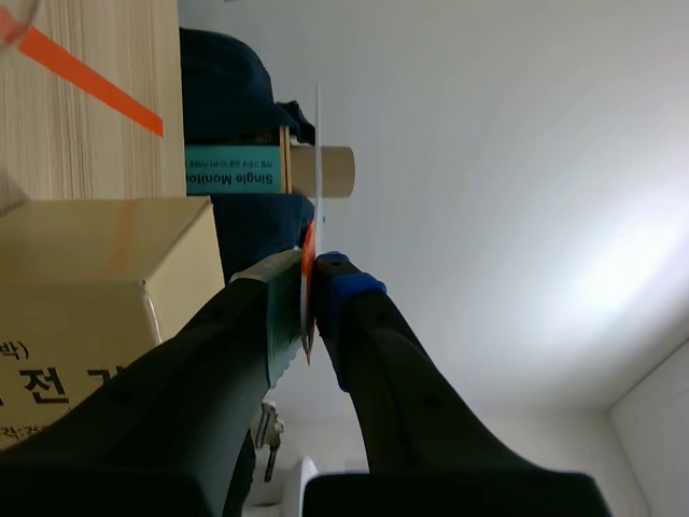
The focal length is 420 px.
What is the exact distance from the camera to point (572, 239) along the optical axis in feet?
4.65

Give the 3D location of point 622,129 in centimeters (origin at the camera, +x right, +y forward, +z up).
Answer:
(73.2, 112.1, 33.9)

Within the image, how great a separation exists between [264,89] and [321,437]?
2.31 metres

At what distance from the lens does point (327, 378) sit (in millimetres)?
2058

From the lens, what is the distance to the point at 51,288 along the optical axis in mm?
160

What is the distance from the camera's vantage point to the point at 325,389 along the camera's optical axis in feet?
7.02

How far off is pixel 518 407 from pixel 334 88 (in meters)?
2.14

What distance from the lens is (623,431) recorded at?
2.43 m

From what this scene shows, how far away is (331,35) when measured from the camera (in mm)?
922

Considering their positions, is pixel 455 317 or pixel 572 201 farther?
pixel 455 317

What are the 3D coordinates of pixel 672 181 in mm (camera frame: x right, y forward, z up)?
(968, 1253, 224)

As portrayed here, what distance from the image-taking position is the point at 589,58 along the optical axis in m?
0.98

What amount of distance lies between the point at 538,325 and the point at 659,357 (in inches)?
31.79

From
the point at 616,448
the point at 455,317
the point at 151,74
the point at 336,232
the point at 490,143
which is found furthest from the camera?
the point at 616,448

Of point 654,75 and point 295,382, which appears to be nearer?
point 654,75

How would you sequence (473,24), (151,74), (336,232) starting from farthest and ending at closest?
1. (336,232)
2. (473,24)
3. (151,74)

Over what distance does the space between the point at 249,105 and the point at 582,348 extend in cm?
195.4

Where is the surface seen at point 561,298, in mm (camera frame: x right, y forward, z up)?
(834, 1662, -172)

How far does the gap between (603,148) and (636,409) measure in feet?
6.15

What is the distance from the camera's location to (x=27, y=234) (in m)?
0.20

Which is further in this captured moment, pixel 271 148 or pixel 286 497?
pixel 286 497

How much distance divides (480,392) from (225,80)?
2.12 metres

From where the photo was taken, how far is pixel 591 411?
8.338ft
